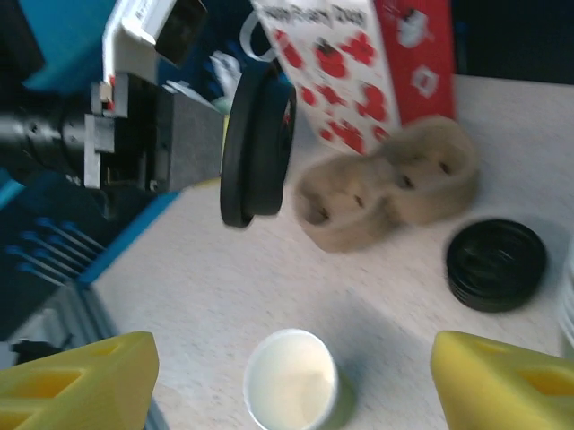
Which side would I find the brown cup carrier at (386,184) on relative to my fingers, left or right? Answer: right
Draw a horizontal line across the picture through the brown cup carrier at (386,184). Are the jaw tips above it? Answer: no
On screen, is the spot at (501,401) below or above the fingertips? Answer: below
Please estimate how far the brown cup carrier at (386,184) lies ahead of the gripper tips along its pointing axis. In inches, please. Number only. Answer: 12.3
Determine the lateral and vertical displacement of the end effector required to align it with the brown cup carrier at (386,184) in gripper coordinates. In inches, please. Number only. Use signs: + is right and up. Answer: (4.3, -2.8)
